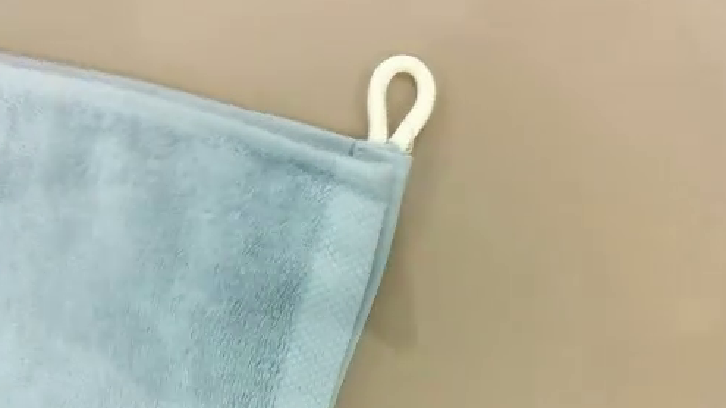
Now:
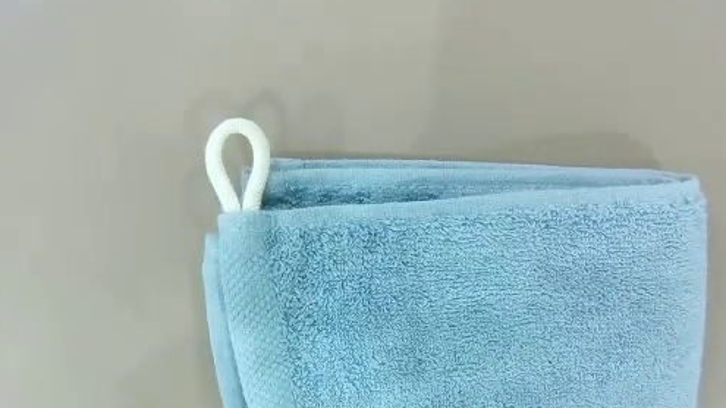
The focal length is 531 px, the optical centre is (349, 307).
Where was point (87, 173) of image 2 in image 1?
out of view
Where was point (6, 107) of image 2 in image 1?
out of view
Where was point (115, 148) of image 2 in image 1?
out of view
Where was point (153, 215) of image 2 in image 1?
out of view
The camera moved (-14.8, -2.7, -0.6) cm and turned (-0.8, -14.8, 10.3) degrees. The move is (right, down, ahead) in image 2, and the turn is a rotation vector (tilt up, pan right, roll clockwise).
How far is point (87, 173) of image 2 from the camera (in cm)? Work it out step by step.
Same point in image 1: out of view, so can't triangulate
Estimated depth: about 19.5 cm
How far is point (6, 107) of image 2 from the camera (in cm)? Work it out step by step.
Same point in image 1: out of view, so can't triangulate
Estimated depth: about 19.1 cm
